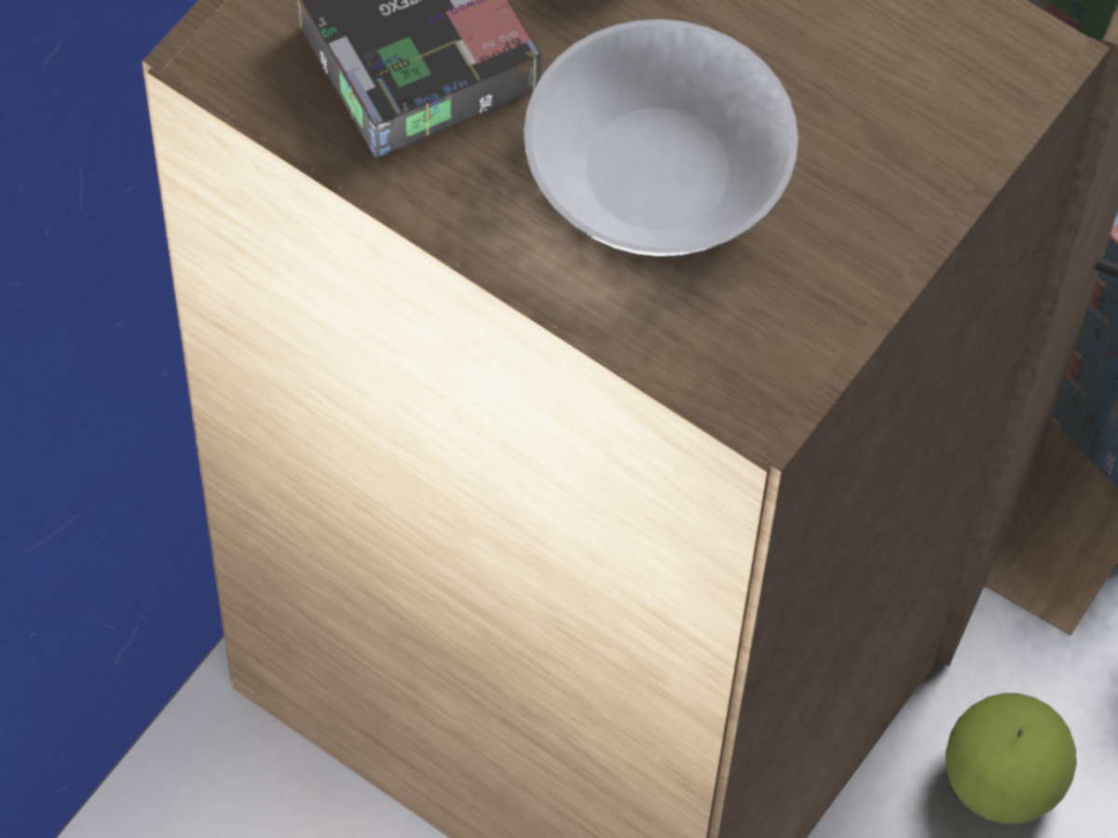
### i need the depth for the surface at (x=327, y=203)
5.3 feet.

### Please report the distance between the lens and the surface at (x=1083, y=354).
7.4 feet.

### Okay, how far behind the surface at (x=628, y=723) does the surface at (x=1003, y=695) sit?
1.1 feet.

### Which has the larger depth value, the bowl at pixel (x=661, y=137) or the surface at (x=487, y=766)?
The surface at (x=487, y=766).

### Has the surface at (x=395, y=64) got more than 2 feet of space between it and the camera?
Yes.

